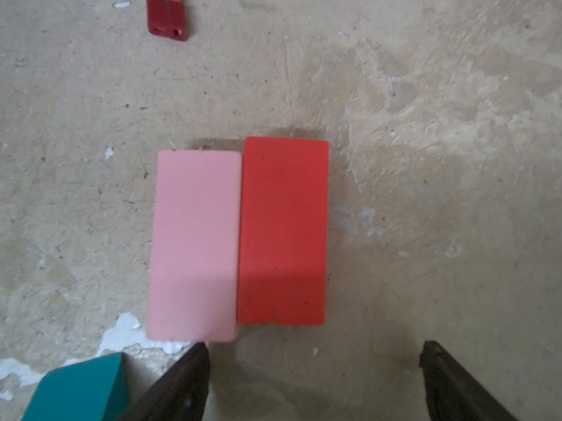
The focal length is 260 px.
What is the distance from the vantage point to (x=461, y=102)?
0.331 ft

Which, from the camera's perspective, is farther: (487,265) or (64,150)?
(64,150)

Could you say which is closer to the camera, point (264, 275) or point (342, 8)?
point (264, 275)

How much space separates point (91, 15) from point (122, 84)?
0.031 meters

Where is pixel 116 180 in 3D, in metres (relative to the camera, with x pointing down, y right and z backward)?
(-0.011, -0.064, -0.113)

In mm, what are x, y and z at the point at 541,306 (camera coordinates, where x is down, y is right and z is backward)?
(36, 105, -91)

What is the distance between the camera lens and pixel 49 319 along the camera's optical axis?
11.1 centimetres

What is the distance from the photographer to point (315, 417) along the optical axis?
9.8 centimetres

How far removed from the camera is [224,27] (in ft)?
0.372

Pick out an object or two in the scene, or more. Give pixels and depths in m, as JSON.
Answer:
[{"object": "teal block", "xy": [77, 396], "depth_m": 0.098}, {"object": "pink bar", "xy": [193, 245], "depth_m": 0.091}, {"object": "red bar", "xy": [281, 230], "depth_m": 0.089}]

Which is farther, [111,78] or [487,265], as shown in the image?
[111,78]

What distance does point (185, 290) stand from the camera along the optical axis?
0.296 feet

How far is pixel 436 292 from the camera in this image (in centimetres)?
9.6

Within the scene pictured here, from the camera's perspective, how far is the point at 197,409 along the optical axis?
0.092m

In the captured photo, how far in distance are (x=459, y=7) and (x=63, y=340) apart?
20.4 cm

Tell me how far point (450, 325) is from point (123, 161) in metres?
0.143

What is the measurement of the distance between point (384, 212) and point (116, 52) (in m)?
0.126

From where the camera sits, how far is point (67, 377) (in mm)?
105
